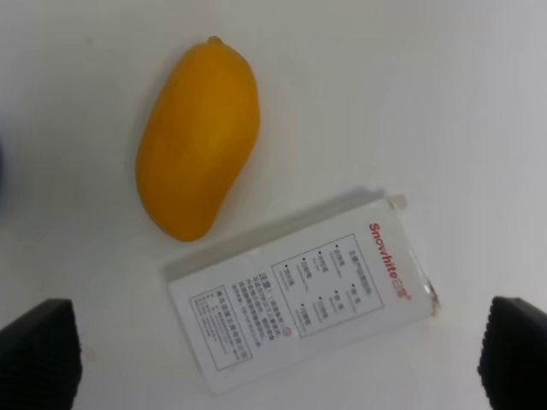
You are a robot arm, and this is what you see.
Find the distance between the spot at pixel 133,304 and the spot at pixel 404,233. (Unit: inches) 7.4 inches
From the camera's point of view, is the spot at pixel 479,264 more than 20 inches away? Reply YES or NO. NO
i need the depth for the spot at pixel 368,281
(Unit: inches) 12.3 inches
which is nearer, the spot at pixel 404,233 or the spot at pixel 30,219 the spot at pixel 404,233
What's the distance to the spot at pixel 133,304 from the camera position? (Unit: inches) 14.1 inches
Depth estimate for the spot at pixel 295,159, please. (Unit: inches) 13.5 inches
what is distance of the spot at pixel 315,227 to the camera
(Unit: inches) 12.5 inches
